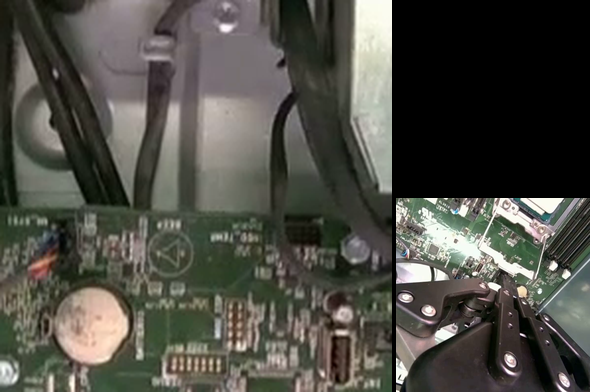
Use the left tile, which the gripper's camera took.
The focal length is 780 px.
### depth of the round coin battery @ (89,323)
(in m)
0.21

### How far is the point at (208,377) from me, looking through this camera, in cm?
22

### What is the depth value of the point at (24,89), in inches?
9

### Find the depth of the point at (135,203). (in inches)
9

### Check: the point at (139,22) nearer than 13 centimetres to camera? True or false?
false

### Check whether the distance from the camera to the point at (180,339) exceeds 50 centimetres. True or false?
false

